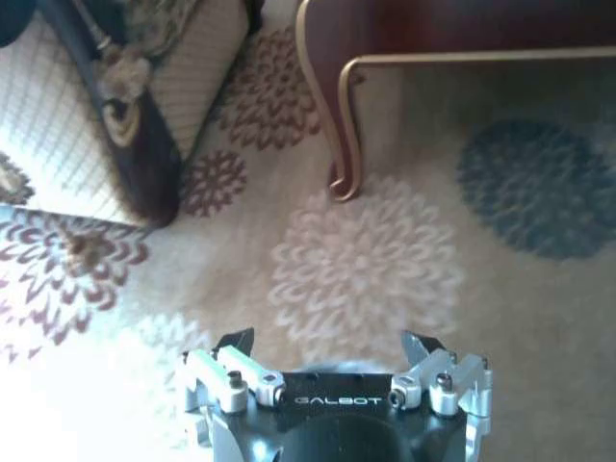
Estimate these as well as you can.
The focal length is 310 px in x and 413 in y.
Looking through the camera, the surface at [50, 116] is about 65.6 cm away.
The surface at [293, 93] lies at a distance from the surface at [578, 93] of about 86.4 cm.
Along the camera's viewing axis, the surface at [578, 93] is 89.1 cm out.
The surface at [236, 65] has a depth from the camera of 124.2 cm.
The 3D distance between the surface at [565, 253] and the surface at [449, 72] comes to 55.9 cm.
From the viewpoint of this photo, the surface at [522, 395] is 56.9 cm away.
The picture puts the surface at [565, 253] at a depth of 68.3 cm.
